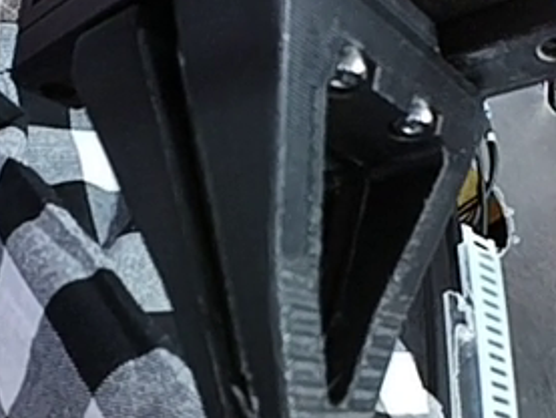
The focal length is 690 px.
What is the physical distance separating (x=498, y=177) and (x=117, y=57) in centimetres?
54.7

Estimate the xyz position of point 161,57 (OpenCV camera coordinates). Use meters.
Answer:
(-0.018, -0.023, 0.103)

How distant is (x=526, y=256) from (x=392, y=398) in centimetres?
27.9

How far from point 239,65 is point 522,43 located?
0.055 m

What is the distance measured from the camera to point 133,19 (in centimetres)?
10.2

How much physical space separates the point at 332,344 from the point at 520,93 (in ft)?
2.301

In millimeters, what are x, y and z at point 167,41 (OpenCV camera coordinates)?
(-17, -26, 105)

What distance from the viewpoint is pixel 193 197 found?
10.0cm

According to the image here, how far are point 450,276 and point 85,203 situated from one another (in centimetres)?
28.9

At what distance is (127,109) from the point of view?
10.4 centimetres

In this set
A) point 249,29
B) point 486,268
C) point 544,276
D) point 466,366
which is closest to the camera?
point 249,29

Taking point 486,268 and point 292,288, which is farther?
point 486,268

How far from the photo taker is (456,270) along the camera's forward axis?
48.9 centimetres

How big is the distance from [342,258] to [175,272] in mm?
33

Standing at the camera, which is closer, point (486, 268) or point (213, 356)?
point (213, 356)

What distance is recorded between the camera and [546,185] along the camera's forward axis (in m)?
0.657

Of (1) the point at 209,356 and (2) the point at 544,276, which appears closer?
(1) the point at 209,356

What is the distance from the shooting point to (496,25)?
0.377 ft

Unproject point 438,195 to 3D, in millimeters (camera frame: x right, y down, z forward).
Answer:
(29, -2, 122)

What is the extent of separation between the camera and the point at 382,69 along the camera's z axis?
0.340 ft

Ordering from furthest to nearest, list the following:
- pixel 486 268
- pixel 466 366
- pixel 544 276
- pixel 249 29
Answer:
pixel 544 276 > pixel 486 268 > pixel 466 366 > pixel 249 29

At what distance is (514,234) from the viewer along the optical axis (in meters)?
0.567

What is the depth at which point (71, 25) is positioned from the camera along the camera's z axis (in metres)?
0.113
